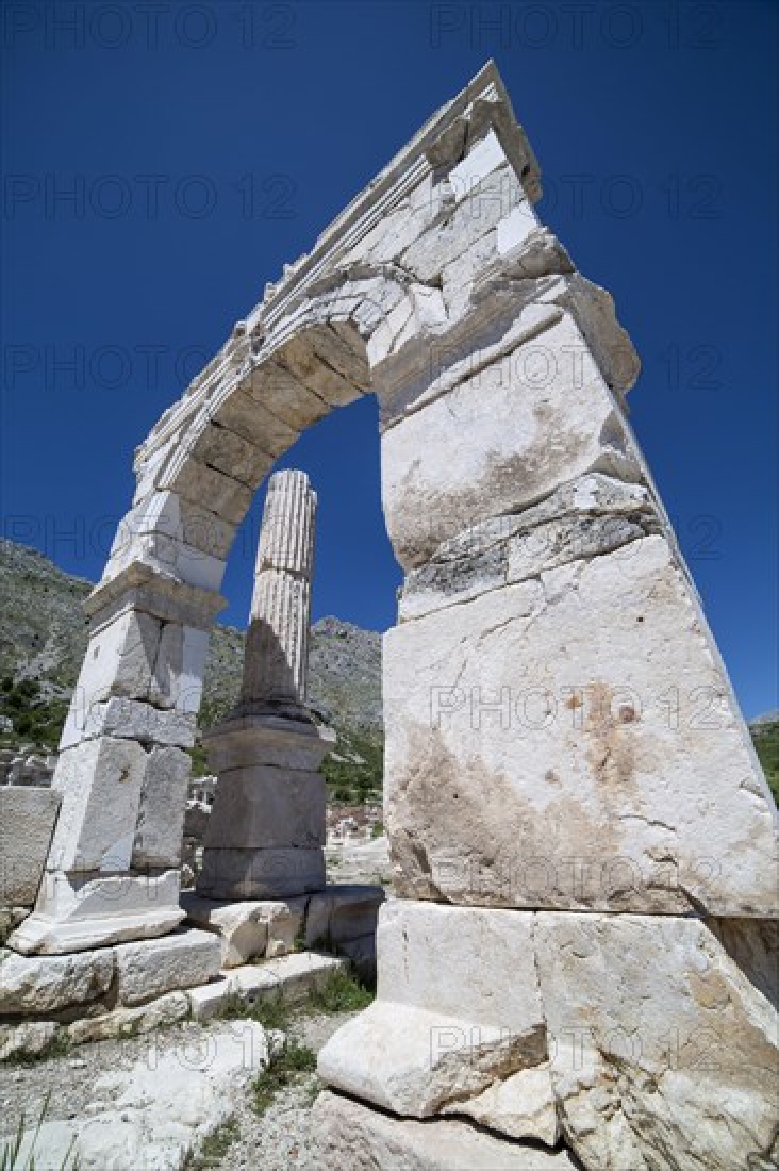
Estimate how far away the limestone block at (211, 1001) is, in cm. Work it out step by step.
Edges: (189, 1012), (230, 994)
True size ~ 29.0 cm
Size in the image = sqrt((230 - 189)**2 + (1012 - 994)**2) = 45 px
Focal length ~ 550 px
Distance from the camera = focal length * true size / size in the image = 550 * 29.0 / 45 = 354.4 cm
